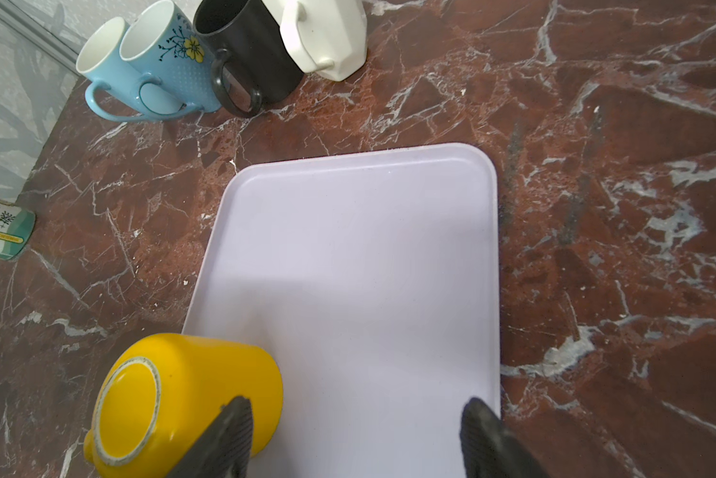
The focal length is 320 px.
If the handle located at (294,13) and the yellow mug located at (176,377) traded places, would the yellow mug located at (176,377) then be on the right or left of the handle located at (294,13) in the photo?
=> right
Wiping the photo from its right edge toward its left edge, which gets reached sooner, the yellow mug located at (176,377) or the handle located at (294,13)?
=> the handle
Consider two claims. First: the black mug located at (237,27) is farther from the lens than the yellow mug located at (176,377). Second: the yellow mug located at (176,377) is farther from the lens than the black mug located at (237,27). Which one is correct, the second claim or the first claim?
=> the first claim
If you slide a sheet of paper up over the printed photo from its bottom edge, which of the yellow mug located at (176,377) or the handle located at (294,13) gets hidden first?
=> the yellow mug
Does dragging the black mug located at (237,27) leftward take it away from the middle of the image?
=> yes
